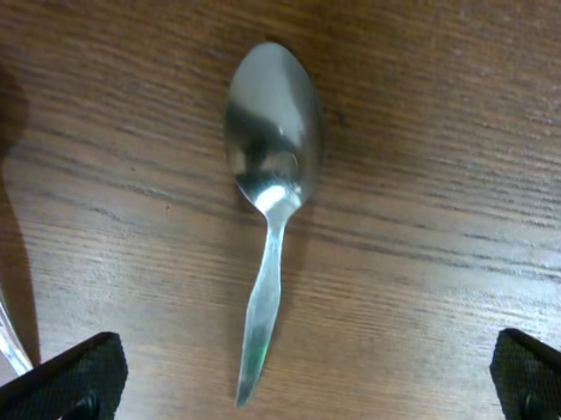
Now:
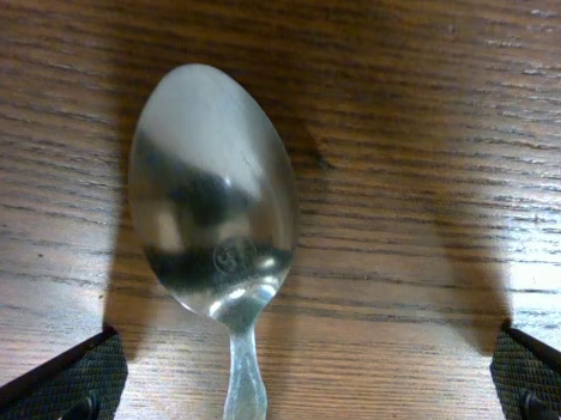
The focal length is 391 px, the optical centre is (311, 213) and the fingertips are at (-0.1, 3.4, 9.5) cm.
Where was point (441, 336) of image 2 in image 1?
[413, 269]
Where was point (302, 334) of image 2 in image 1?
[310, 256]
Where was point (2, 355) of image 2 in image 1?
[79, 252]
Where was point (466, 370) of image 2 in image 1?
[430, 302]
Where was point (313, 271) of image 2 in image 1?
[325, 202]
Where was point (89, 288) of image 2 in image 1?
[160, 200]
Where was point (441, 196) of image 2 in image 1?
[421, 155]
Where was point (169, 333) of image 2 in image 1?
[211, 244]
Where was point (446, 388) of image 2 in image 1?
[413, 317]
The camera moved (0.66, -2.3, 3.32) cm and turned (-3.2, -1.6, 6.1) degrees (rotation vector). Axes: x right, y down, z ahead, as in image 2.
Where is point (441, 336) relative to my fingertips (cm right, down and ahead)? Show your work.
Match in image 1: (413, 269)
Lens distortion: small
Corrected for the turn = (413, 269) rotated by (3.2, 1.6, -6.1) degrees = (428, 236)
Shift in y = 236 - 336 = -100 px
Pixels from centre = 236 - 213 = 23 px
Depth = (focal length × move down - pixels from centre × move ahead) / shift = (391 × (-2.3) - 23 × 3.32) / (-100) = (-899.3 - 76.36) / (-100) = -975.66 / (-100) = 9.8 cm
Right of the camera = (x - centre x) × depth / focal length = (441 - 311) × 9.8 / 391 = 3.3 cm
Down from the camera = (y - centre y) × depth / focal length = (336 - 213) × 9.8 / 391 = 3.1 cm
Offset = (right, down, depth) - fingertips = (3.3, 3.1, 9.8) - (-0.1, 3.4, 9.5) = (3.4, -0.3, 0.3) cm
Between the fingers? maybe
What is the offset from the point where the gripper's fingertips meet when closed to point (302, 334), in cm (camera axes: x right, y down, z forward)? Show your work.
Match in image 1: (310, 256)
Lens distortion: small
Corrected for the turn = (310, 256) rotated by (3.2, 1.6, -6.1) degrees = (324, 233)
Shift in y = 233 - 334 = -101 px
Pixels from centre = 233 - 213 = 20 px
Depth = (focal length × move down - pixels from centre × move ahead) / shift = (391 × (-2.3) - 20 × 3.32) / (-101) = (-899.3 - 66.4) / (-101) = -965.7 / (-101) = 9.6 cm
Right of the camera = (x - centre x) × depth / focal length = (302 - 311) × 9.6 / 391 = -0.2 cm
Down from the camera = (y - centre y) × depth / focal length = (334 - 213) × 9.6 / 391 = 3.0 cm
Offset = (right, down, depth) - fingertips = (-0.2, 3.0, 9.6) - (-0.1, 3.4, 9.5) = (-0.1, -0.4, 0.1) cm
Between the fingers? yes
